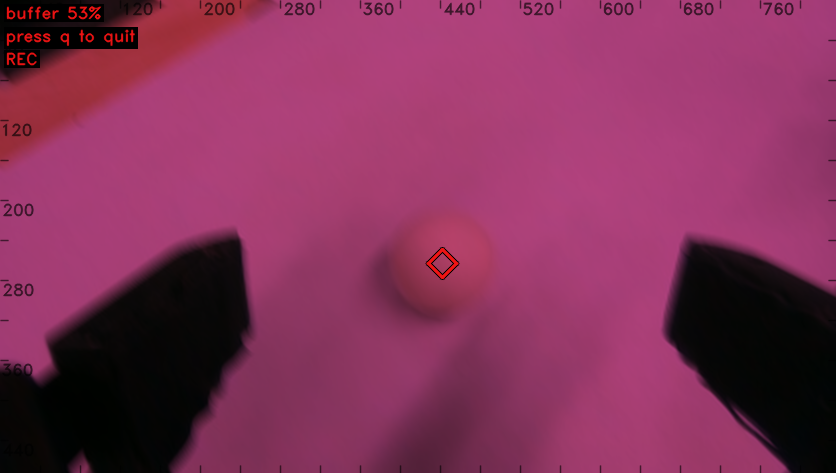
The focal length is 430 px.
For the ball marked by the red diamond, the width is 0.040 m.
